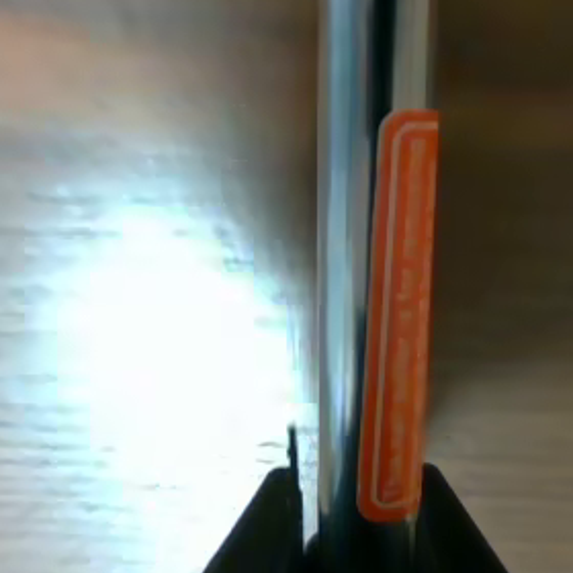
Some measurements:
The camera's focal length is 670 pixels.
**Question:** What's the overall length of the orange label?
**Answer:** 40 mm

